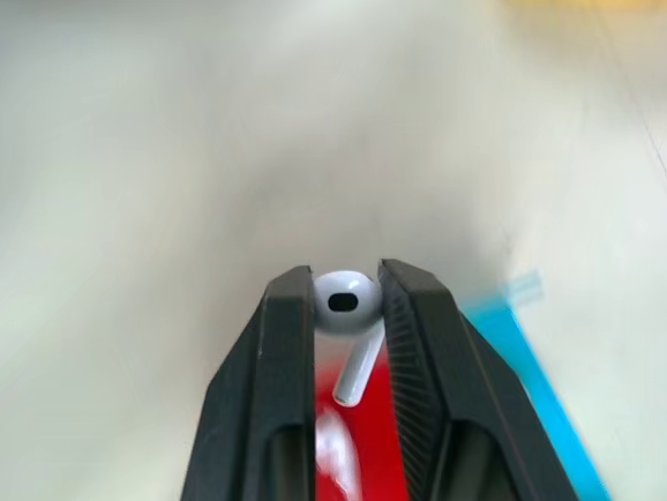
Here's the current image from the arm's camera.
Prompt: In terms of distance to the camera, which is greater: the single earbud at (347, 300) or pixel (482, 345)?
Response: That's the single earbud at (347, 300).

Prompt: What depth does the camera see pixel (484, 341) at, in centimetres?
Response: Approximately 7.1 cm.

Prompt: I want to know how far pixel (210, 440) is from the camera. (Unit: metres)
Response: Pixel (210, 440) sits about 0.061 m away.

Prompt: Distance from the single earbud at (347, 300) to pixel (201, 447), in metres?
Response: About 0.044 m.

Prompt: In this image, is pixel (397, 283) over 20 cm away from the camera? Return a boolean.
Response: False

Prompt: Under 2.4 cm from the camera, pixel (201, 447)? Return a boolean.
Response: False

